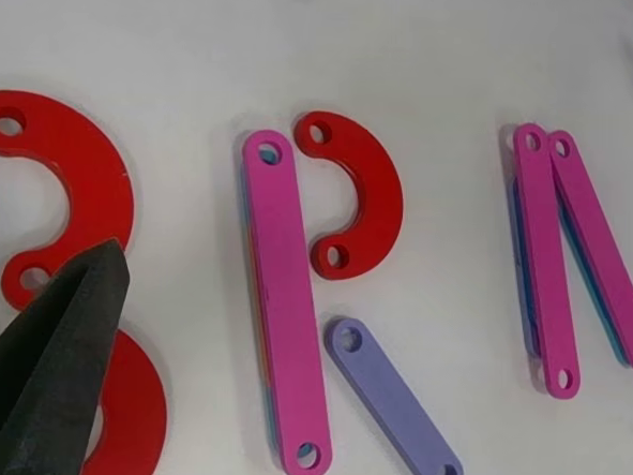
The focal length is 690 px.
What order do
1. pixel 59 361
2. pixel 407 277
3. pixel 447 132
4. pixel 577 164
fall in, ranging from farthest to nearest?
pixel 577 164 > pixel 447 132 > pixel 407 277 > pixel 59 361

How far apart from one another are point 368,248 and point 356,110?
0.062 metres

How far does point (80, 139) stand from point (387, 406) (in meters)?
0.150

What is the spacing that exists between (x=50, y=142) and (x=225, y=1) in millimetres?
95

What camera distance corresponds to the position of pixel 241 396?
253 mm

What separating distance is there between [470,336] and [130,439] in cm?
15.5

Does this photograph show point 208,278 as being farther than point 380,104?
No

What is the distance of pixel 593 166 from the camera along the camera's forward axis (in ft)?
1.193

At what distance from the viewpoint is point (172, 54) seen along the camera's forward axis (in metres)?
0.268

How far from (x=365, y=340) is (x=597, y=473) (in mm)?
148

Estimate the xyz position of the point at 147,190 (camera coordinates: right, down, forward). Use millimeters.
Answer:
(-60, -17, 253)

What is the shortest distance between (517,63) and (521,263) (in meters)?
0.103

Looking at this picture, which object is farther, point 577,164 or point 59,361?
point 577,164

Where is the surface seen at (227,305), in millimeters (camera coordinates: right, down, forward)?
(-33, 25, 257)

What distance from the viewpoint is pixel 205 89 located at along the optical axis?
27.1cm

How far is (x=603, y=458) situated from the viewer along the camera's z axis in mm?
328

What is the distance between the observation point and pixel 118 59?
25.8cm

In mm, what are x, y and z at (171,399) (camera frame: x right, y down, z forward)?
(-50, 57, 241)

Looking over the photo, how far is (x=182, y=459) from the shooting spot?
238mm

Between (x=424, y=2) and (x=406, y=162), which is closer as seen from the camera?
(x=406, y=162)

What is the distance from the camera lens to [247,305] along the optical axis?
0.261 metres

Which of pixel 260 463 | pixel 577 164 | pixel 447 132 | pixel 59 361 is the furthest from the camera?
pixel 577 164

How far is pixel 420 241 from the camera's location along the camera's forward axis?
303 millimetres
